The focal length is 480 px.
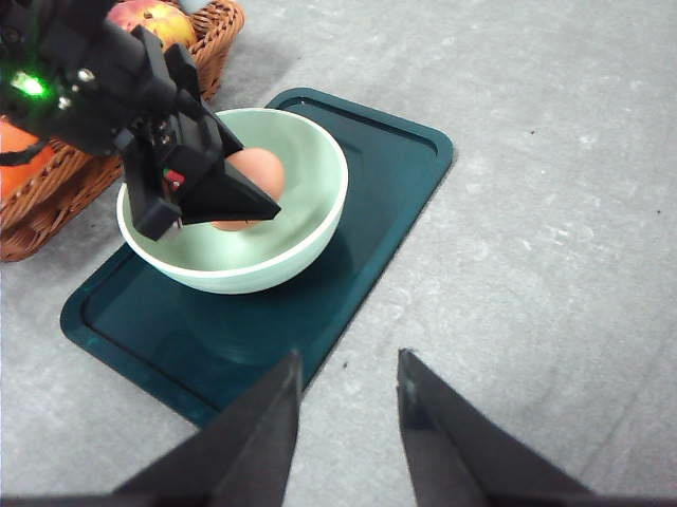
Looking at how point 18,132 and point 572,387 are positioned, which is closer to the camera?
point 572,387

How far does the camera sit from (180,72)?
0.247 meters

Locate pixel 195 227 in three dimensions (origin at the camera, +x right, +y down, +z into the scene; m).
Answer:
(-0.102, -0.017, 0.321)

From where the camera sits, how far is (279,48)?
465 millimetres

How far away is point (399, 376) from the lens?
114mm

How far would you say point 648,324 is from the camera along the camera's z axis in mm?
282

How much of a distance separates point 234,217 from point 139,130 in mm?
66

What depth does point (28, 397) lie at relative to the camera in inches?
10.92

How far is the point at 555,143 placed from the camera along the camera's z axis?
371 millimetres

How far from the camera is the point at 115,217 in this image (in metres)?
0.352

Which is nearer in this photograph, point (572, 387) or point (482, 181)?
point (572, 387)

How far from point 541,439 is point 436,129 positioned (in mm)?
242

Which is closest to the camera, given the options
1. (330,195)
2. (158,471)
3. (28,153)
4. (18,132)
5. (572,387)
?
(158,471)

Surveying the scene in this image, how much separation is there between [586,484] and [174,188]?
0.247 meters

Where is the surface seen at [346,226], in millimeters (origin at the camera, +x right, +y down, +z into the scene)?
(-1, -18, 331)

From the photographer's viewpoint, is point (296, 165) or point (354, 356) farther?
point (296, 165)

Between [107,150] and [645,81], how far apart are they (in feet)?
1.369

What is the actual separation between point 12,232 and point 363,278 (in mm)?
220

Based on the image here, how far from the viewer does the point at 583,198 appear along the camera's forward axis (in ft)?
1.110

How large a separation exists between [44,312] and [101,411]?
8.5 centimetres

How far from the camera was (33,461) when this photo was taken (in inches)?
10.11

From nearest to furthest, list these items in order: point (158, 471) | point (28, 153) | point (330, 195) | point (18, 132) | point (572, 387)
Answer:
point (158, 471) → point (28, 153) → point (572, 387) → point (330, 195) → point (18, 132)

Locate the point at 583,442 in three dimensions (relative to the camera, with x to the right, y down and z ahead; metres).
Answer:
(0.122, 0.098, 0.248)
